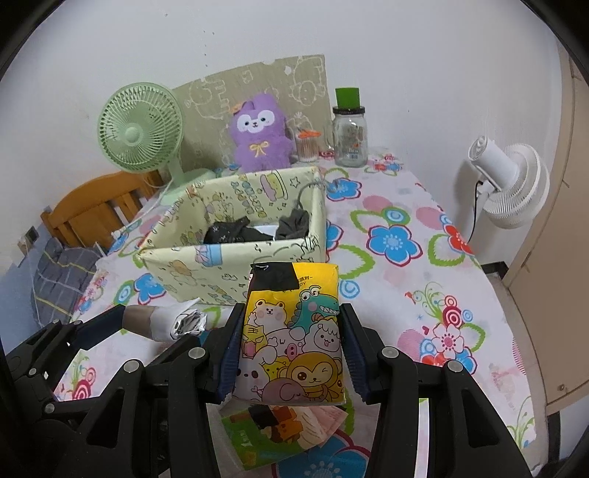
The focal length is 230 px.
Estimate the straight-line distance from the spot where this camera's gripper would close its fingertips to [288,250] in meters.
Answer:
0.064

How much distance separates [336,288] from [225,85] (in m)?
0.607

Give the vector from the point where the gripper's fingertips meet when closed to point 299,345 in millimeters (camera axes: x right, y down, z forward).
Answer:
(2, 4, -36)

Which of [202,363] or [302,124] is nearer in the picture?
[202,363]

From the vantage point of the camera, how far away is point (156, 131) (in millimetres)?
347

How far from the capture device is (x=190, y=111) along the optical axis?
501 mm

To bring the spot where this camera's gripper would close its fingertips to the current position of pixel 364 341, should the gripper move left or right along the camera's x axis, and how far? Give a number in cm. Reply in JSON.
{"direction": "right", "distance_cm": 2.7}

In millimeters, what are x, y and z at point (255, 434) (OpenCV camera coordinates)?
(-28, 140, 130)

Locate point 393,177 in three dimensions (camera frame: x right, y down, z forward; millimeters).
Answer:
(214, -157, 429)

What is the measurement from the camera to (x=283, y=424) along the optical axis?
132 millimetres

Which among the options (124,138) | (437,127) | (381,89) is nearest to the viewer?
(124,138)

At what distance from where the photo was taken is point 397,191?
38.8 cm

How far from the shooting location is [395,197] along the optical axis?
0.377m

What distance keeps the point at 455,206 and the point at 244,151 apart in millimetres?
756

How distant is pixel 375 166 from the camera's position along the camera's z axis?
47.7 centimetres

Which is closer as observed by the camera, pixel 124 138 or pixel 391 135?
pixel 124 138

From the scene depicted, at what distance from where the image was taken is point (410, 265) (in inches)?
10.32

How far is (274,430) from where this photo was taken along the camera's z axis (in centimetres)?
13.0

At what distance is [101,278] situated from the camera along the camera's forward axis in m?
0.340

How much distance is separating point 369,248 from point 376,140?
0.432 m

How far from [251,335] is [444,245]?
301 millimetres

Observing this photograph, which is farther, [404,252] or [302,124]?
[302,124]

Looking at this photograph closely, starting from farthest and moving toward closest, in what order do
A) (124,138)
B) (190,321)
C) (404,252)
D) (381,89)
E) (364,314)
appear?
(381,89) → (124,138) → (404,252) → (364,314) → (190,321)

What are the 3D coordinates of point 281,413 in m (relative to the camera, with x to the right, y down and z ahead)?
(-0.008, 0.121, 0.138)

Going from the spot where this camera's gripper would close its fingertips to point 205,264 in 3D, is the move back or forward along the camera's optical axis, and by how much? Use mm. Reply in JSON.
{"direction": "forward", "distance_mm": 68}

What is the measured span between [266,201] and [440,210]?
299mm

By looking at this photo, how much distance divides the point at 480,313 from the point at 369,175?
352 millimetres
